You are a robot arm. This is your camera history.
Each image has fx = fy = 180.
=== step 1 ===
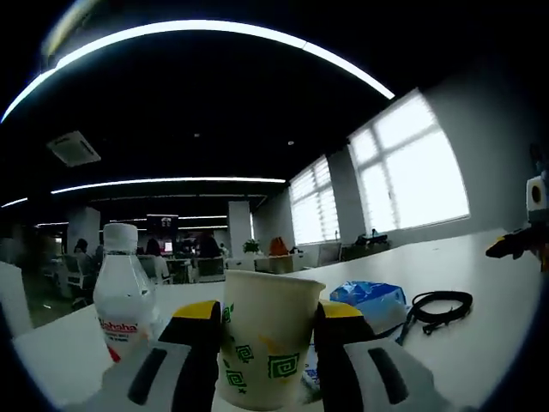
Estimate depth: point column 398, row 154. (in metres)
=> 1.97 m
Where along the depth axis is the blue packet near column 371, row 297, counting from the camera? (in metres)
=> 0.19 m
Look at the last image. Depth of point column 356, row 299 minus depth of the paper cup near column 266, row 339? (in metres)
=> 0.12 m
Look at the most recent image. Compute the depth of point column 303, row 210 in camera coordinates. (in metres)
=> 4.63 m
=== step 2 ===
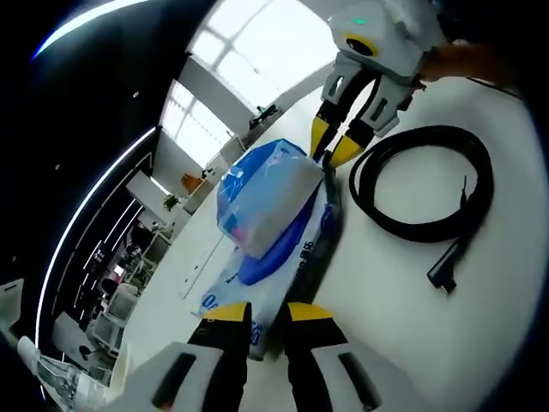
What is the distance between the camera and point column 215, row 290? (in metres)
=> 0.18 m
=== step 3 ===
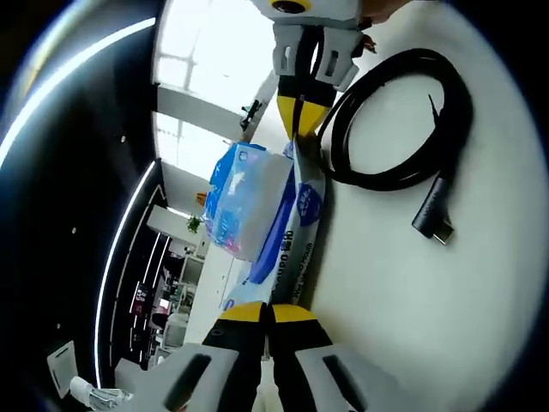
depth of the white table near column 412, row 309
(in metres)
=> 0.05 m
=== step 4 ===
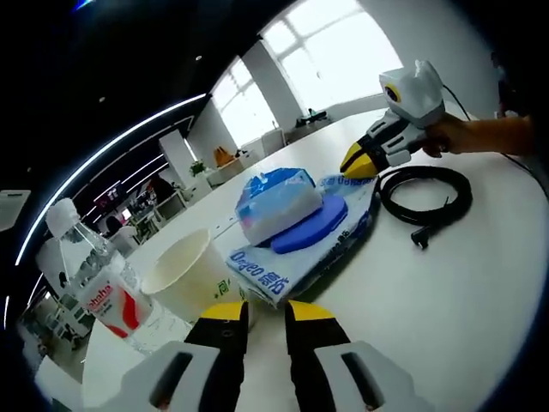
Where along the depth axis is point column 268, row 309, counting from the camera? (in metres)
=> 0.15 m
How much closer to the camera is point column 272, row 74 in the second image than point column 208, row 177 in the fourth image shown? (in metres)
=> 1.68 m
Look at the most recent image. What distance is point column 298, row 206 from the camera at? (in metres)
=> 0.21 m
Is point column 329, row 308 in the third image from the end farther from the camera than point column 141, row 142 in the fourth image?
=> no
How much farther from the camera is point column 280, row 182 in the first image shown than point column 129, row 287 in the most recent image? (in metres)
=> 5.16 m
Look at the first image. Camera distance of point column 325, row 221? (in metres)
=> 3.78 m
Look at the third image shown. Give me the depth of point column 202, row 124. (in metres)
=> 2.87 m
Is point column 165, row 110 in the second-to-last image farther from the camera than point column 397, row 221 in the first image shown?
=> yes
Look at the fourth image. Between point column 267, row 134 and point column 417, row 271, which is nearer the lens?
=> point column 417, row 271
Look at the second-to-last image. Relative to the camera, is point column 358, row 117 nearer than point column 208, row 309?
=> yes
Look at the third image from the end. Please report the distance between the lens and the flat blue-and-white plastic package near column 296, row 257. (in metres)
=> 0.13 m
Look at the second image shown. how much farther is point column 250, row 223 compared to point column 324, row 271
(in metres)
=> 0.02 m
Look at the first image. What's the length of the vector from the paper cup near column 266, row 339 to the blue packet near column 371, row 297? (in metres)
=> 0.18 m
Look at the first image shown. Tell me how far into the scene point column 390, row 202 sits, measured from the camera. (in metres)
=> 2.22 m
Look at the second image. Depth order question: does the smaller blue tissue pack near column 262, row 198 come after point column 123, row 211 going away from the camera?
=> no
